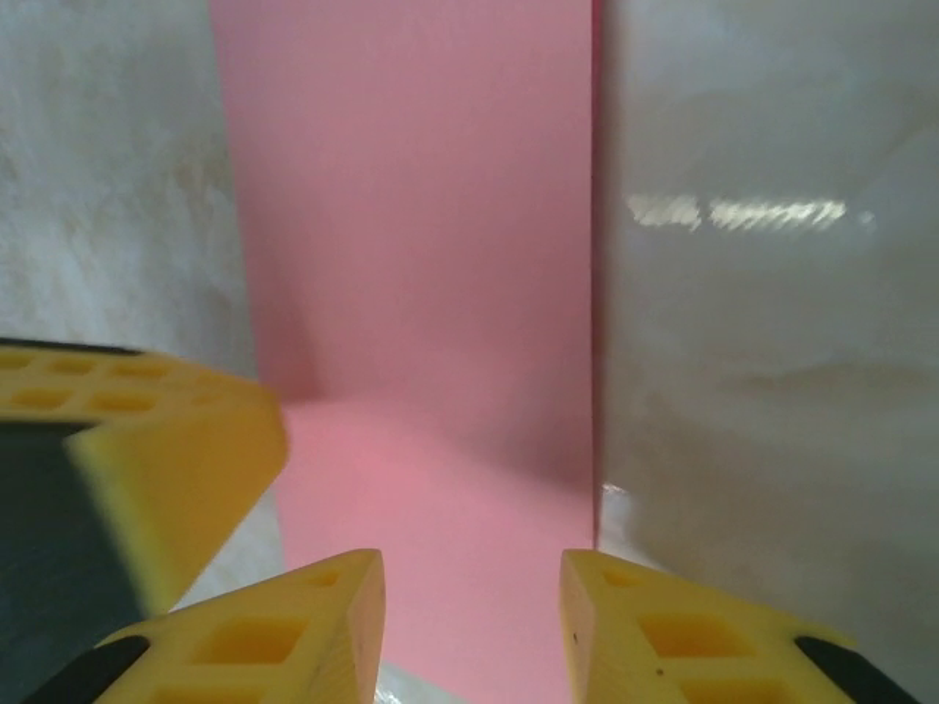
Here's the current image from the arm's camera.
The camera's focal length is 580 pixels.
What side-to-side motion aligns the claw with the pink paper at (408, 138)? [centimetres] Left: 1.2 cm
After going 10 cm forward, am I still short of the pink paper at (408, 138)? No
